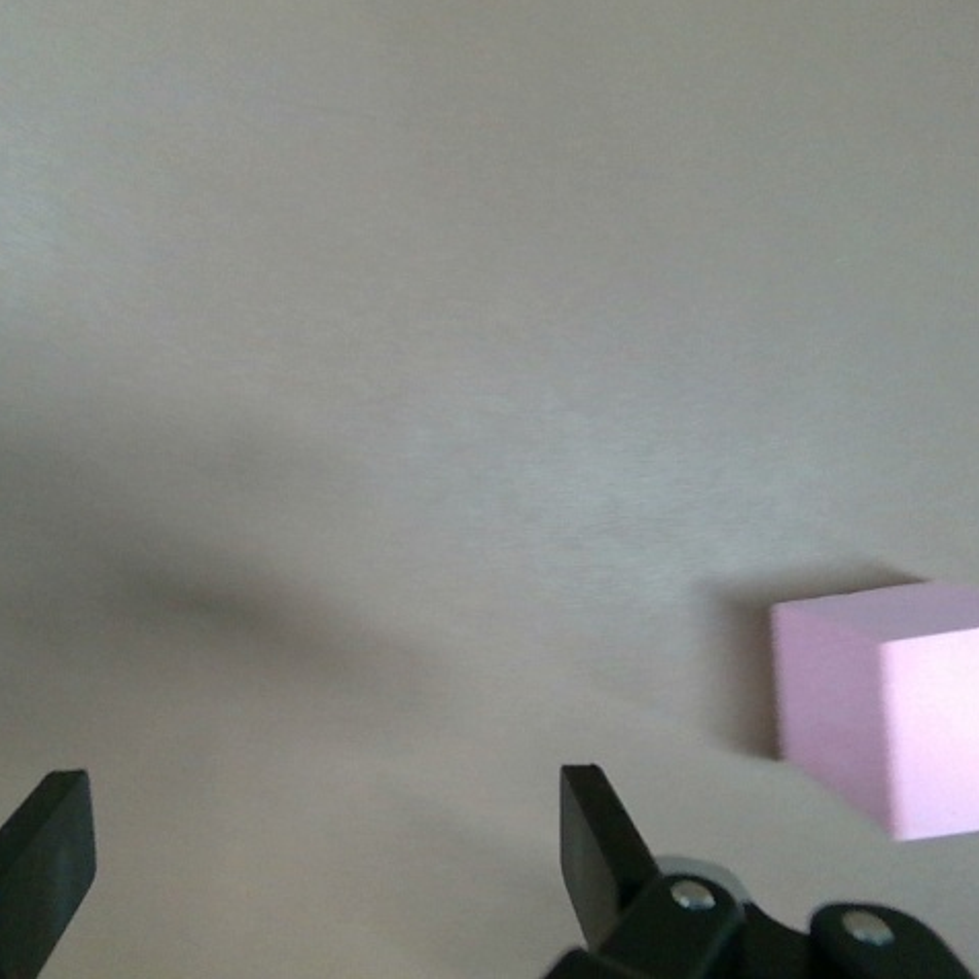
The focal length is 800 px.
> The pink matte foam cube, left of the hand or right of it? Tell me briefly.
Easy: right.
> I need the approach-axis distance from the fingertips to the pink matte foam cube. (in mm) Tell me briefly.
Roughly 62mm ahead of the tips.
